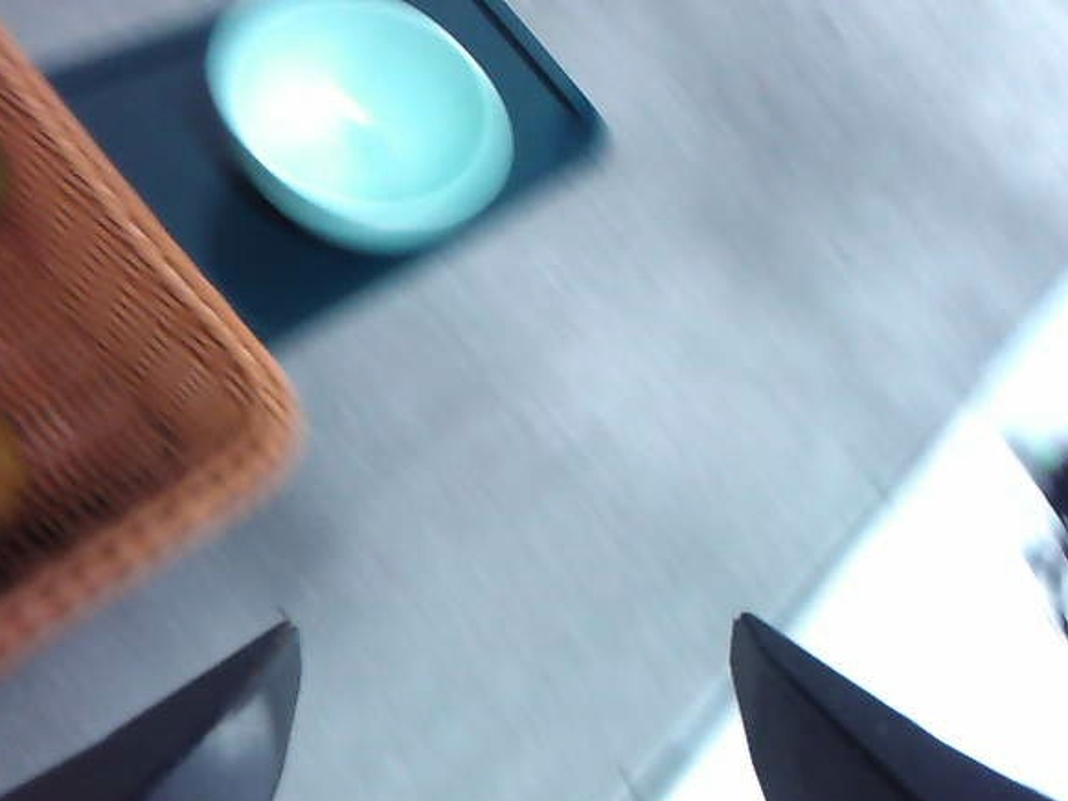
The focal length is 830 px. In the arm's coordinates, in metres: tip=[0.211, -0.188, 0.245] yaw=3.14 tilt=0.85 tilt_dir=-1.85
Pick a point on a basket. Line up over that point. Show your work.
Basket: pixel (151, 412)
Going straight down, the gripper lands at: (347, 769)
Offset right in the image ~ -0.088 m
Offset up in the image ~ 0.126 m
Image right, in the arm's axes = (cos(yaw), sin(yaw)) = (cos(3.14), sin(3.14)) = (-1.000, 0.002)
Image up, in the arm's axes = (-sin(yaw), cos(yaw)) = (-0.002, -1.000)
Move = offset right * image right + offset up * image up = -0.088 * (-1.000, 0.002) + 0.126 * (-0.002, -1.000) = (0.088, -0.126) m
Target = tip + move = (0.211, -0.188) + (0.088, -0.126) = (0.299, -0.314) m
Length of the move = sqrt(0.088**2 + (-0.126)**2) = 0.154 m
Already lined up (within 0.02 m)? 0.154 >= 0.02, so no
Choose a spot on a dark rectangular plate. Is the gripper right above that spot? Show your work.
Dark rectangular plate: pixel (144, 101)
Going straight down, the gripper lands at: (347, 769)
Offset right in the image ~ -0.118 m
Offset up in the image ~ 0.281 m
Image right, in the arm's axes = (cos(yaw), sin(yaw)) = (cos(3.14), sin(3.14)) = (-1.000, 0.002)
Image up, in the arm's axes = (-sin(yaw), cos(yaw)) = (-0.002, -1.000)
Move = offset right * image right + offset up * image up = -0.118 * (-1.000, 0.002) + 0.281 * (-0.002, -1.000) = (0.117, -0.281) m
Target = tip + move = (0.211, -0.188) + (0.117, -0.281) = (0.328, -0.469) m
Length of the move = sqrt(0.117**2 + (-0.281)**2) = 0.304 m
Lined up (within 0.02 m)? 0.304 >= 0.02, so no
